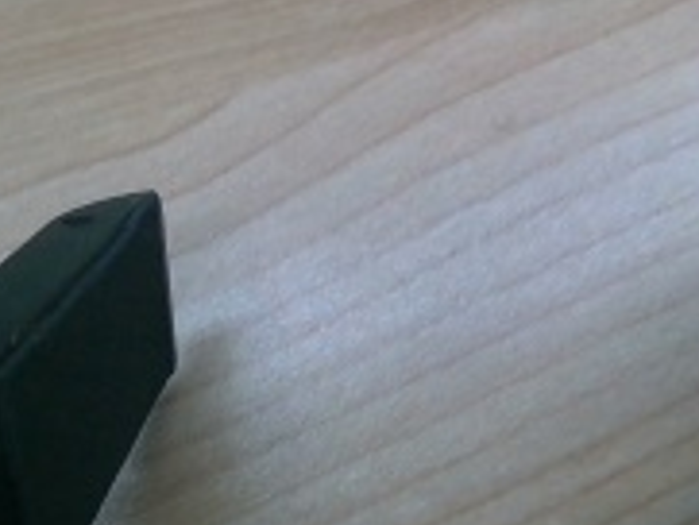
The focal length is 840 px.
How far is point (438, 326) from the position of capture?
111 millimetres

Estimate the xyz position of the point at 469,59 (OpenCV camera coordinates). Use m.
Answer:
(0.019, -0.032, 0.129)

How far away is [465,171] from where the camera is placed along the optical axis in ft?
0.396

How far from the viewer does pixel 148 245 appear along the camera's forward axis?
8.8 cm

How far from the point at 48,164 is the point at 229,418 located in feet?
0.156

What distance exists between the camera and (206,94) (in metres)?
0.129

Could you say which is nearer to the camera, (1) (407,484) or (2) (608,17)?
(1) (407,484)

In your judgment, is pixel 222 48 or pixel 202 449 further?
pixel 222 48

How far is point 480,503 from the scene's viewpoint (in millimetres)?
102

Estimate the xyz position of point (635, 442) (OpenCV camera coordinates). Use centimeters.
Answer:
(3.6, 2.2, 10.4)

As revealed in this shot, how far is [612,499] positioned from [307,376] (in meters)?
0.040

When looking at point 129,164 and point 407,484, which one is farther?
point 129,164

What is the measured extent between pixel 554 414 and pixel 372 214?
0.037m

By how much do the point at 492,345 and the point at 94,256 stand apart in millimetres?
53

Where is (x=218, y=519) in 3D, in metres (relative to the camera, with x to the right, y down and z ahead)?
(-0.015, 0.030, 0.103)

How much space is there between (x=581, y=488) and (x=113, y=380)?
0.185 ft

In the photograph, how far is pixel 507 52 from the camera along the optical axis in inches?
5.10

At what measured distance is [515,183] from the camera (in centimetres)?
12.0

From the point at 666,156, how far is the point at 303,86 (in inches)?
2.19

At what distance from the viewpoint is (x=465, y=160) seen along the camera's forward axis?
0.122 m

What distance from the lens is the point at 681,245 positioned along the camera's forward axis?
11.4cm
